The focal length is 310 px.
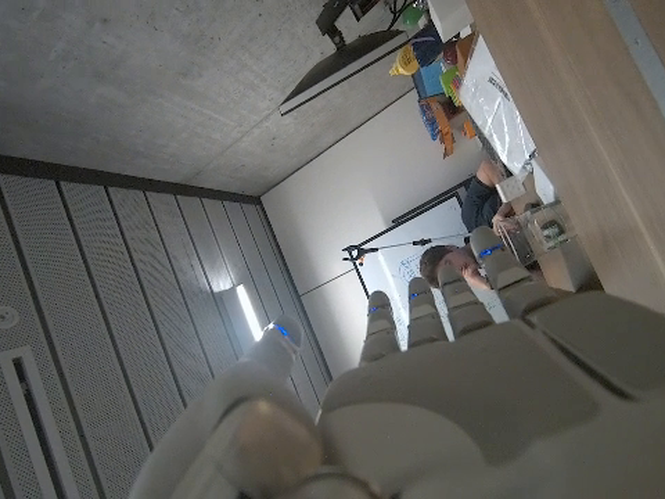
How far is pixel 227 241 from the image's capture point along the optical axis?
2134 mm

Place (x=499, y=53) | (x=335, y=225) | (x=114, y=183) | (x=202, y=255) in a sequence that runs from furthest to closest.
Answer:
(x=335, y=225) → (x=202, y=255) → (x=114, y=183) → (x=499, y=53)

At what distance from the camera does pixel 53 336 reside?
114.8 cm

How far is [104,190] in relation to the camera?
60.40 inches

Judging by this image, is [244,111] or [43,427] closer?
[43,427]

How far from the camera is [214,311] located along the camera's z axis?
1801 mm

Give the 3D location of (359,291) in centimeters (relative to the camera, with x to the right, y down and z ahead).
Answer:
(21.3, 30.7, 237.4)

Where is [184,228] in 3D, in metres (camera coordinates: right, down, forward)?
(-0.877, -0.113, 1.864)

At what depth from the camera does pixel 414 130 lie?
219.6cm

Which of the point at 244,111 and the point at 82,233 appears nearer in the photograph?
the point at 82,233

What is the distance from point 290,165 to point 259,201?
0.409 m

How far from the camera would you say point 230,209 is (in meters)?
2.285

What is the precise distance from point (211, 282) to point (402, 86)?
1.744 meters

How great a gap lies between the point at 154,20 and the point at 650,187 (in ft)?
4.303

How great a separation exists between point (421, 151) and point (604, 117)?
6.688ft

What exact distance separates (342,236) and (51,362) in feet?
5.794

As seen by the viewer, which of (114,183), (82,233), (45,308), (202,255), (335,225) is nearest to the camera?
(45,308)

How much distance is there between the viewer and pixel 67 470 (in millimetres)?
1032

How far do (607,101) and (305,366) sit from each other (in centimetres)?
228.9

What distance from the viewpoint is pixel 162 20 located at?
1.051 meters

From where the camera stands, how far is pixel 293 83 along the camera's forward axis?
163.3 centimetres

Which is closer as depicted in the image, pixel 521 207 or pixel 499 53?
pixel 499 53

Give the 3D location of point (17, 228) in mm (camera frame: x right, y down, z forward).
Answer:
(-1180, -71, 1190)
